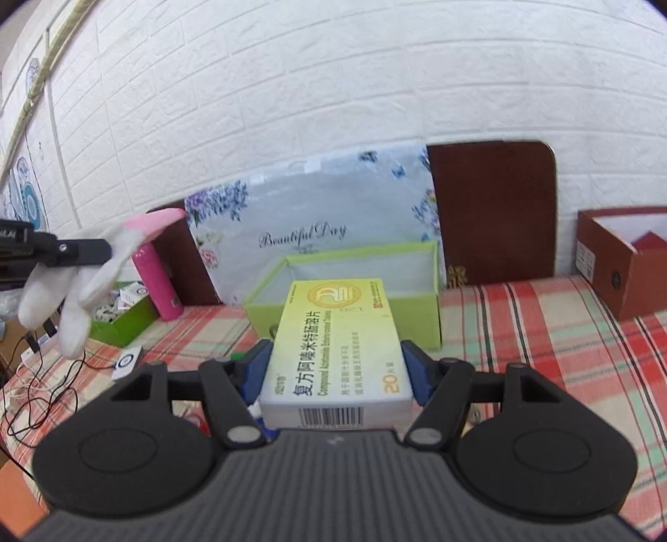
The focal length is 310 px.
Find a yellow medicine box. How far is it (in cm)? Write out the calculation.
Pixel: (340, 346)
Opposite edges: (270, 356), (402, 352)
Span in pixels = √((402 - 270)² + (356 - 352)²) = 132 px
True span ≈ 5.3 cm
Depth = focal length · true span / span in pixels = 310 · 5.3 / 132 = 12.4 cm
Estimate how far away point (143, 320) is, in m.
0.645
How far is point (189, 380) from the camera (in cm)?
8.2
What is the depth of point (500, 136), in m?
0.407
